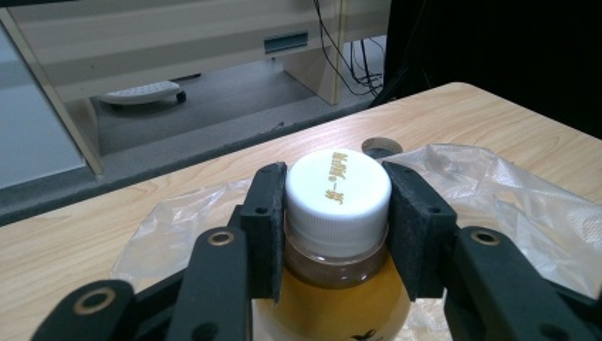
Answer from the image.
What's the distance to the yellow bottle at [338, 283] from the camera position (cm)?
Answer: 7.7 centimeters
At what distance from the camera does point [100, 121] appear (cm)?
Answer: 156.5 centimeters
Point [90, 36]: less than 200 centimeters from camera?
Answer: yes
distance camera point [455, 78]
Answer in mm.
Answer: 1414 millimeters
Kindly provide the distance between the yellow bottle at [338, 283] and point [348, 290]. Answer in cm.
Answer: 0.3 centimeters
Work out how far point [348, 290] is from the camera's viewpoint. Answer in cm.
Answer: 7.7 centimeters
